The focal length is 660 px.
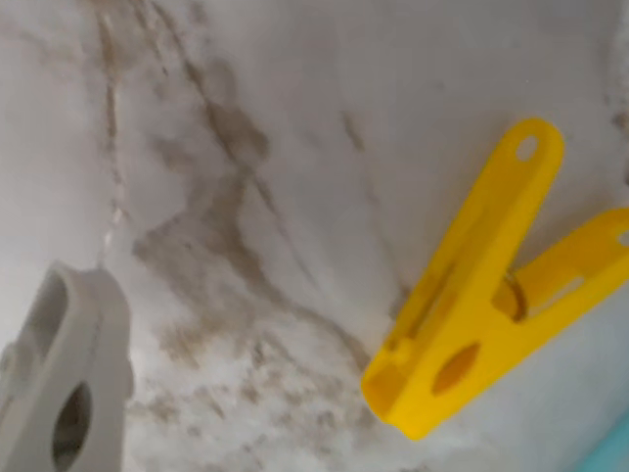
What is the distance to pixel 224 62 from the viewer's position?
0.112m

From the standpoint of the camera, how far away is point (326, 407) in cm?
14.2

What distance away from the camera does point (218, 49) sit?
110 mm

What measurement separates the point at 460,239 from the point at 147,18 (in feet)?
0.221

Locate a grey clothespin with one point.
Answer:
[28,455]

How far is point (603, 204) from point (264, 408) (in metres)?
0.072

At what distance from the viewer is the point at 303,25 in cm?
11.4

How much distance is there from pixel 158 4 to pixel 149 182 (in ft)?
0.094

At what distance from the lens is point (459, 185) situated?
134 millimetres

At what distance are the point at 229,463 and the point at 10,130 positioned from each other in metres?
0.078

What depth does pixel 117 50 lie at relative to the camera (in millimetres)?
105

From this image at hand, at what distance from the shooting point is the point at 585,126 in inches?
5.43

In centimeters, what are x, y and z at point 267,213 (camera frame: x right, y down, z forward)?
(-1.0, -0.4, 12.4)

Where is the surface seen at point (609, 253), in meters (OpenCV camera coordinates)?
(0.047, 0.002, 0.137)

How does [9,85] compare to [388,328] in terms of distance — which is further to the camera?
[388,328]

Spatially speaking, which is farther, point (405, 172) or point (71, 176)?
point (405, 172)

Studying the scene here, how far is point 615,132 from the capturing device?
0.460 ft
